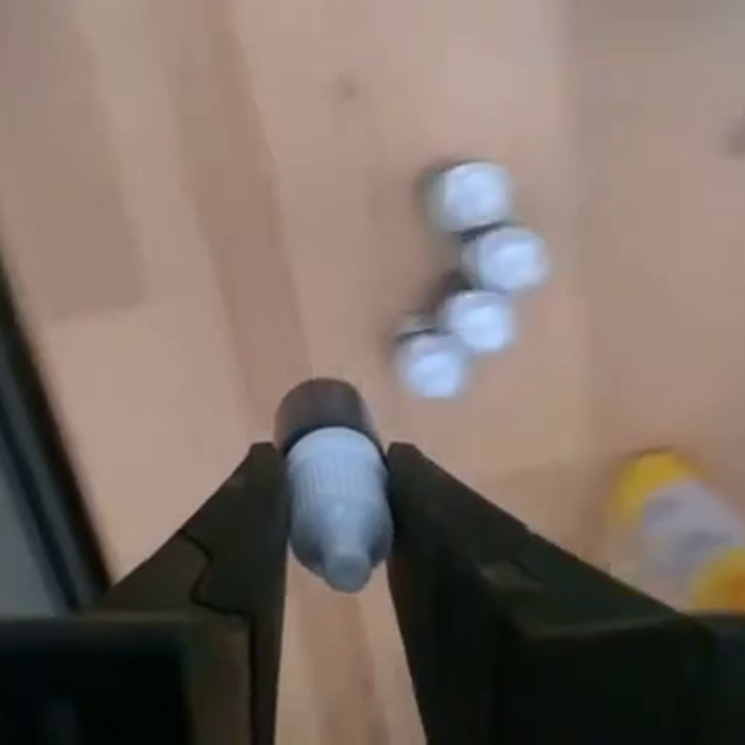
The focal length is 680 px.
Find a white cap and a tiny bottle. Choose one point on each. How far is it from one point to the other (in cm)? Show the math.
White cap: pixel (470, 189), depth ~ 17.8 cm
Tiny bottle: pixel (704, 565), depth ~ 18.8 cm
Difference in the image plane ~ 12.4 cm
Depth difference = 18.8 - 17.8 = 1.0 cm
Total distance = sqrt(difference in the image plane**2 + depth difference**2) = sqrt(12.4**2 + 1.0**2) = 12.4 cm
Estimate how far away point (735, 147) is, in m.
0.204
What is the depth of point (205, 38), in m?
0.201
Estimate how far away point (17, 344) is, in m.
0.238
